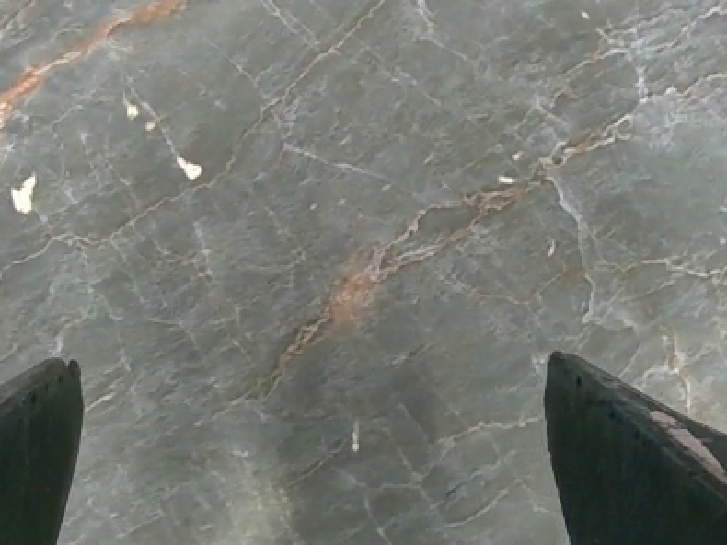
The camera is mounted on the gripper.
(1) 10 cm: is point 481,243 farther than that from the camera? Write 1 for yes and 0 for no.
Solution: 1
(2) Point 313,323 to point 2,525, how far? Give it in cm. Reply in plain English.
Solution: ~11.1 cm
(3) Camera distance of point 667,350? Give it in cm. Reply in plain English.
Solution: Around 20.7 cm.
(4) Please tell me whether point 11,69 or point 2,525 is farther from the camera. Reply in plain English.
Solution: The more distant is point 11,69.
(5) Depth estimate for point 606,87, please. Give it in cm. Reply in plain English.
Solution: Roughly 21.7 cm from the viewpoint.
